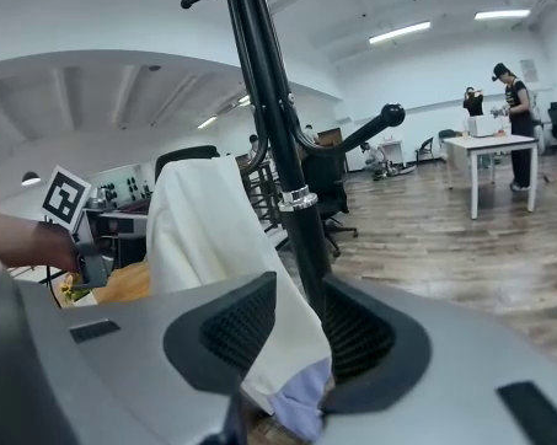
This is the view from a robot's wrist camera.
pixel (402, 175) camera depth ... 344 cm
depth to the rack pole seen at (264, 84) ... 18 cm
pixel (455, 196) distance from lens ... 185 cm
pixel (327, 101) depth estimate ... 437 cm
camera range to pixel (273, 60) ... 17 cm
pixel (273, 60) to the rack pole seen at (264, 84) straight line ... 3 cm
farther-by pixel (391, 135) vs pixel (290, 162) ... 368 cm
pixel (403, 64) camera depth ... 280 cm
